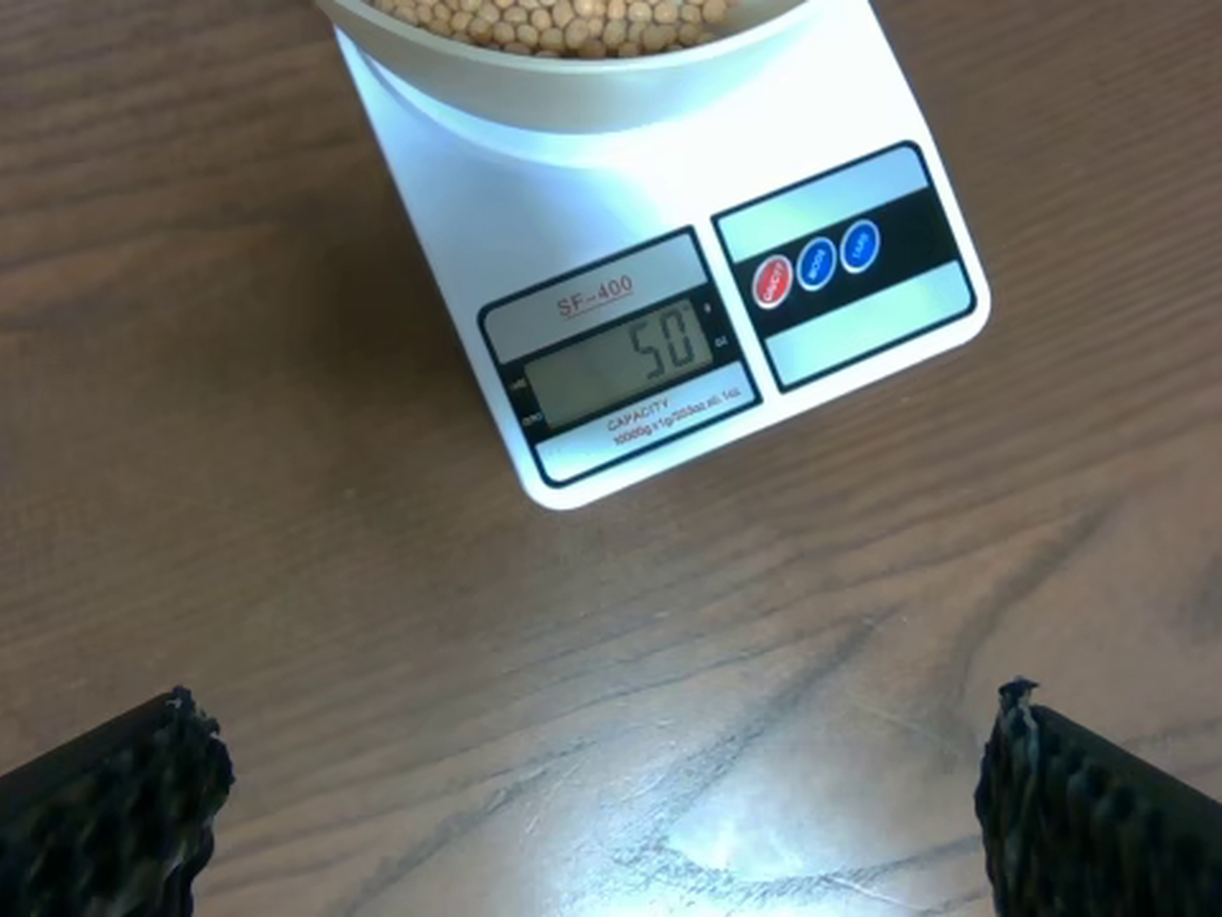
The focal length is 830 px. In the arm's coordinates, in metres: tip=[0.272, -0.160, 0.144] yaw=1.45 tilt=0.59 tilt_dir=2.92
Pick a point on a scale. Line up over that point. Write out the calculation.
Scale: at (706, 266)
Spot straight below the gripper: (565, 641)
Gap right in the picture ≈ 0.037 m
Gap up in the picture ≈ 0.107 m
Picture right, in the arm's axes = (cos(yaw), sin(yaw)) = (cos(1.45), sin(1.45)) = (0.121, 0.993)
Picture up, in the arm's axes = (-sin(yaw), cos(yaw)) = (-0.993, 0.121)
Move = gap right × picture right + gap up × picture up = 0.037 × (0.121, 0.993) + 0.107 × (-0.993, 0.121) = (-0.102, 0.050) m
Goal = tip + move = (0.272, -0.160) + (-0.102, 0.050) = (0.170, -0.110) m
Distance to move = √((-0.102)² + 0.050²) = 0.114 m
Lined up before the move (within 0.02 m)? 0.114 ≥ 0.02, so no
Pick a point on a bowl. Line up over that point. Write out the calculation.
Bowl: at (540, 92)
Spot straight below the gripper: (565, 641)
Gap right in the picture ≈ -0.010 m
Gap up in the picture ≈ 0.115 m
Picture right, in the arm's axes = (cos(yaw), sin(yaw)) = (cos(1.45), sin(1.45)) = (0.121, 0.993)
Picture up, in the arm's axes = (-sin(yaw), cos(yaw)) = (-0.993, 0.121)
Move = gap right × picture right + gap up × picture up = -0.010 × (0.121, 0.993) + 0.115 × (-0.993, 0.121) = (-0.115, 0.004) m
Goal = tip + move = (0.272, -0.160) + (-0.115, 0.004) = (0.157, -0.156) m
Distance to move = √((-0.115)² + 0.004²) = 0.115 m
Lined up before the move (within 0.02 m)? 0.115 ≥ 0.02, so no
